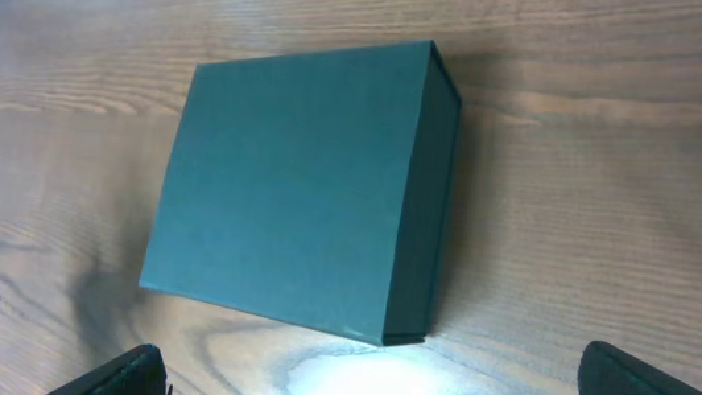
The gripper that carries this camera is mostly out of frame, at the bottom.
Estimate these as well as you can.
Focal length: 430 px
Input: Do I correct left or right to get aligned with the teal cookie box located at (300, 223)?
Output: left
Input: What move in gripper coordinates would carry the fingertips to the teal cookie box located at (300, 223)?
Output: left 4.1 cm, down 4.1 cm, forward 16.7 cm
